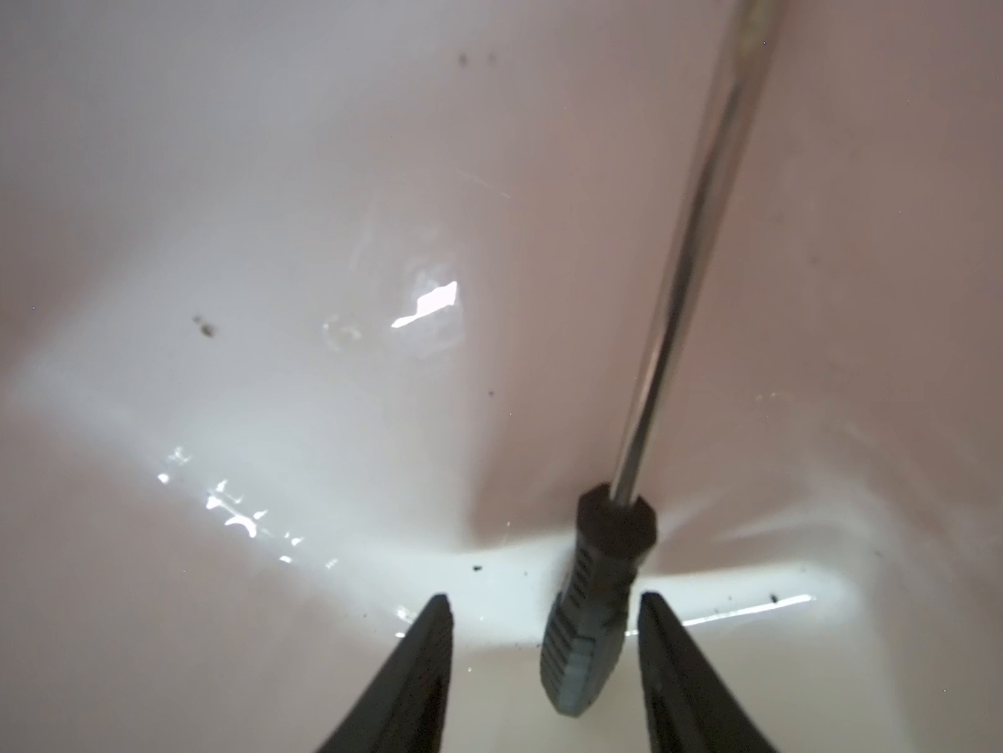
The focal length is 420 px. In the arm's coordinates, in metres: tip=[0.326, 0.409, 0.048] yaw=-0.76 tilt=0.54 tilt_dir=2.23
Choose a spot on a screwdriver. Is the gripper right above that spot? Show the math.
Screwdriver: at (602, 560)
Spot straight below the gripper: (570, 597)
Error right in the image ≈ 0.008 m
Error up in the image ≈ 0.015 m
Image right, in the arm's axes = (cos(yaw), sin(yaw)) = (cos(-0.76), sin(-0.76)) = (0.725, -0.689)
Image up, in the arm's axes = (-sin(yaw), cos(yaw)) = (0.689, 0.725)
Move = error right · image right + error up · image up = 0.008 · (0.725, -0.689) + 0.015 · (0.689, 0.725) = (0.016, 0.005) m
New position = tip + move = (0.326, 0.409) + (0.016, 0.005) = (0.342, 0.414) m
Distance to move = √(0.016² + 0.005²) = 0.017 m
Lined up (within 0.02 m)? 0.017 < 0.02, so yes
